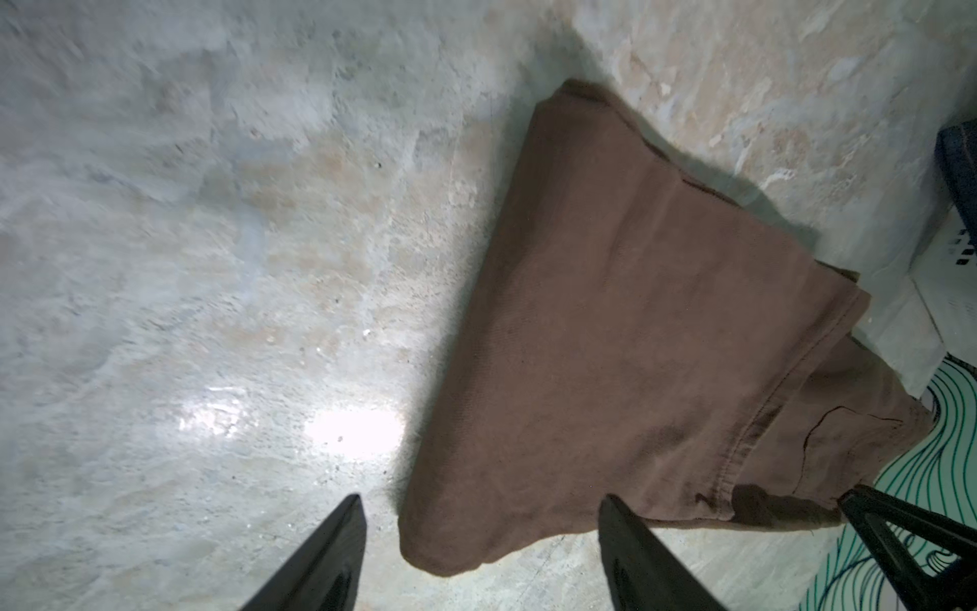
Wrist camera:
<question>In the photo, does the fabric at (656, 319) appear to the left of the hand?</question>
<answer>nope</answer>
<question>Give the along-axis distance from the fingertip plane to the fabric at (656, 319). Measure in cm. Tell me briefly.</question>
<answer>13.4 cm.</answer>
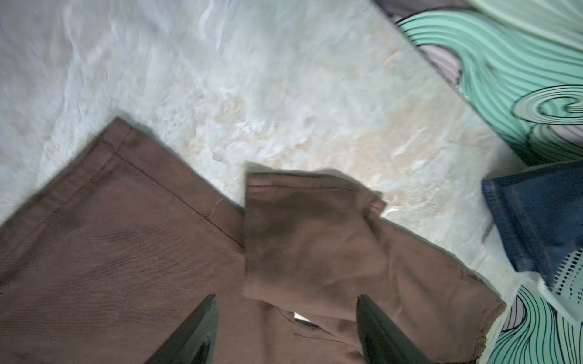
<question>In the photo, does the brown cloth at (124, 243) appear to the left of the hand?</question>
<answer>yep</answer>
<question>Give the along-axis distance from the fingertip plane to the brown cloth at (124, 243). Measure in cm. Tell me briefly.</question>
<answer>9.4 cm.</answer>
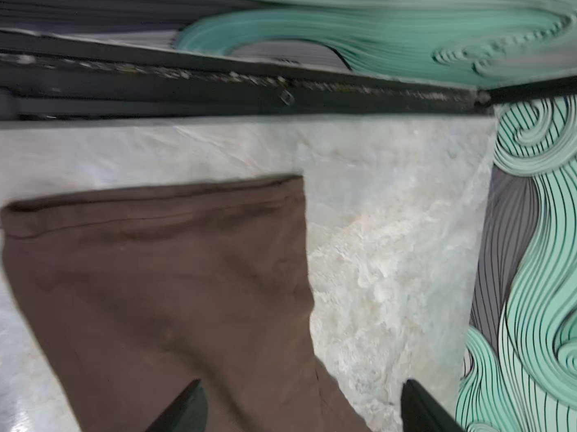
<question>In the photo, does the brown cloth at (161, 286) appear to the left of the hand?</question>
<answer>yep</answer>
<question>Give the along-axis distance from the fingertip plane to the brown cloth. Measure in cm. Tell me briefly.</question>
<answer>12.1 cm.</answer>
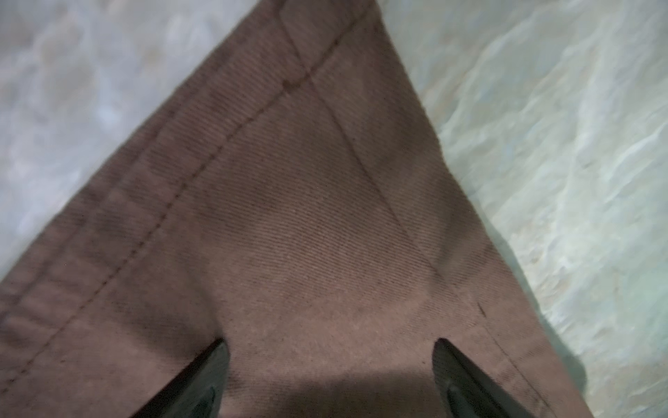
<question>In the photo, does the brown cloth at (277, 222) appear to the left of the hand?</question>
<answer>yep</answer>
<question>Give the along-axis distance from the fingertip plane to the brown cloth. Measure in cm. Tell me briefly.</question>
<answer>1.2 cm.</answer>
